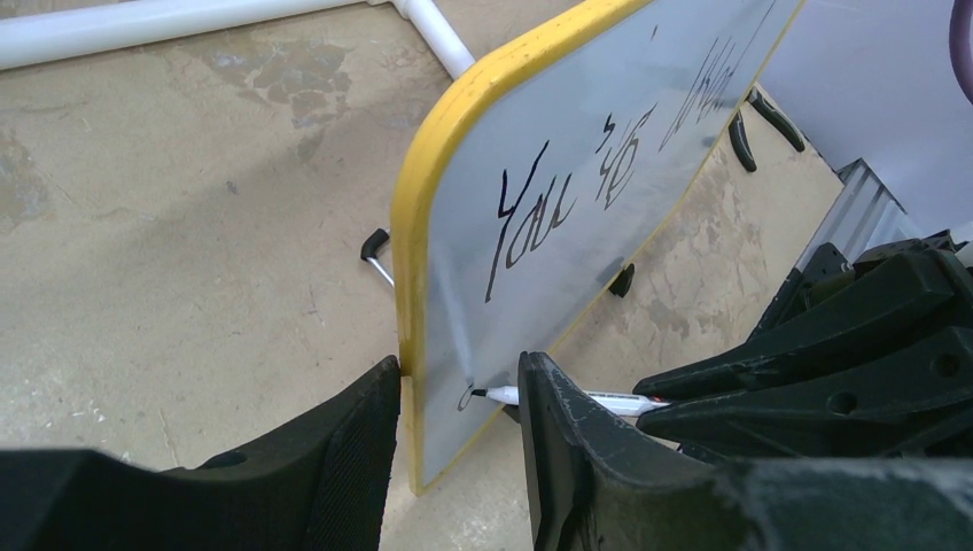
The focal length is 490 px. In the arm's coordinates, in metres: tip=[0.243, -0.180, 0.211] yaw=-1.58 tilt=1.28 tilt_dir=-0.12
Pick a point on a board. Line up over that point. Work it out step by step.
Board: pixel (569, 134)
Going straight down, the gripper lands at: (448, 374)
Gap right in the picture ≈ 0.009 m
Gap up in the picture ≈ 0.048 m
Picture right, in the arm's axes = (cos(yaw), sin(yaw)) = (cos(-1.58), sin(-1.58)) = (-0.009, -1.000)
Picture up, in the arm's axes = (-sin(yaw), cos(yaw)) = (1.000, -0.009)
Move = gap right × picture right + gap up × picture up = 0.009 × (-0.009, -1.000) + 0.048 × (1.000, -0.009) = (0.048, -0.009) m
New position = tip + move = (0.243, -0.180) + (0.048, -0.009) = (0.291, -0.189) m
Length of the move = √(0.048² + (-0.009)²) = 0.049 m
Lined up before the move (within 0.02 m)? 0.049 ≥ 0.02, so no
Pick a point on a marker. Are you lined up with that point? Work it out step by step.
Marker: pixel (627, 404)
Going straight down, the gripper lands at: (448, 374)
Gap right in the picture ≈ 0.093 m
Gap up in the picture ≈ 0.001 m
Picture right, in the arm's axes = (cos(yaw), sin(yaw)) = (cos(-1.58), sin(-1.58)) = (-0.009, -1.000)
Picture up, in the arm's axes = (-sin(yaw), cos(yaw)) = (1.000, -0.009)
Move = gap right × picture right + gap up × picture up = 0.093 × (-0.009, -1.000) + 0.001 × (1.000, -0.009) = (0.000, -0.093) m
New position = tip + move = (0.243, -0.180) + (0.000, -0.093) = (0.243, -0.273) m
Length of the move = √(0.000² + (-0.093)²) = 0.093 m
Lined up (within 0.02 m)? 0.093 ≥ 0.02, so no
